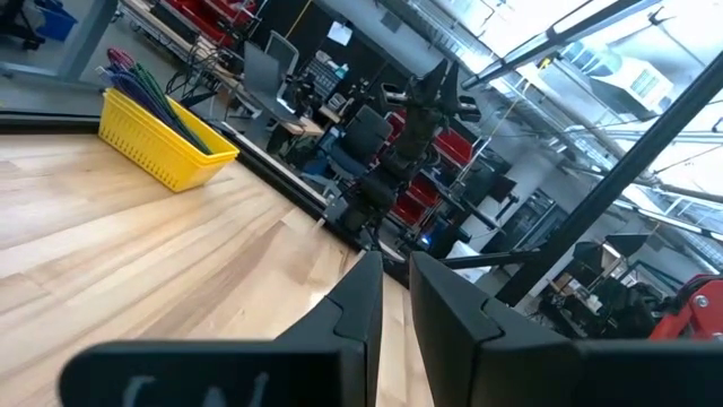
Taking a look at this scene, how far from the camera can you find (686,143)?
3647 millimetres

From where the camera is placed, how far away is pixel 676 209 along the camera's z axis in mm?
4034

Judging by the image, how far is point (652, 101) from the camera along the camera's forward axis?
131.83 inches

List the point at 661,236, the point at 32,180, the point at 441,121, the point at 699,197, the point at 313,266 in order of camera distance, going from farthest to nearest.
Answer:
the point at 661,236, the point at 699,197, the point at 441,121, the point at 313,266, the point at 32,180

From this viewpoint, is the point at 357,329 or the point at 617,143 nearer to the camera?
the point at 357,329

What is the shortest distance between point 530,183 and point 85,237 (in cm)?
477.0

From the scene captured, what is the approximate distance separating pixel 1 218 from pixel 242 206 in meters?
0.317

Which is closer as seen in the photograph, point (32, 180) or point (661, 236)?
point (32, 180)

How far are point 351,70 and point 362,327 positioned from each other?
4782 millimetres

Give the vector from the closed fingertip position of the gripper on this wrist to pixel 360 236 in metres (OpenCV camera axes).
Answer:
(-0.018, 0.045, 0.671)

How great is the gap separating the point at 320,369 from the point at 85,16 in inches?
125.18

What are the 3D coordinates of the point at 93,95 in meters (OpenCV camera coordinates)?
(-1.943, -0.797, 2.591)

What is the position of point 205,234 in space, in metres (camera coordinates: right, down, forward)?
(-0.198, 0.035, 0.454)

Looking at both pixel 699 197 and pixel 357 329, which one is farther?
pixel 699 197

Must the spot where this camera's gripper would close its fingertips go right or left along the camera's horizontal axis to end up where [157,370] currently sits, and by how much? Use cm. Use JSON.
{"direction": "left", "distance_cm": 3.0}

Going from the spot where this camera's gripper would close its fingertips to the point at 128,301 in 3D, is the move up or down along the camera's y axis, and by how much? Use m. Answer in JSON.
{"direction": "down", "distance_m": 0.059}

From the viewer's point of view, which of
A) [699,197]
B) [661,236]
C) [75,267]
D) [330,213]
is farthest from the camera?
[661,236]

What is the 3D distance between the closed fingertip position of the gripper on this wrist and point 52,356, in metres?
0.251

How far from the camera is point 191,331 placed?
1.043 ft

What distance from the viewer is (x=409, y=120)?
2.121 feet

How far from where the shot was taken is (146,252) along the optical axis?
1.180 feet

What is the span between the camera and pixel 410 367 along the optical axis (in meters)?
0.516

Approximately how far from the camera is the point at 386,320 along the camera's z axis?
23.48 inches

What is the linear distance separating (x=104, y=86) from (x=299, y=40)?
7.586 feet

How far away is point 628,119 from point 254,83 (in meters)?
3.896

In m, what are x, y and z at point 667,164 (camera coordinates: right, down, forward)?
(3.257, -0.455, 3.892)

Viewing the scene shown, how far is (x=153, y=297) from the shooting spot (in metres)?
0.320
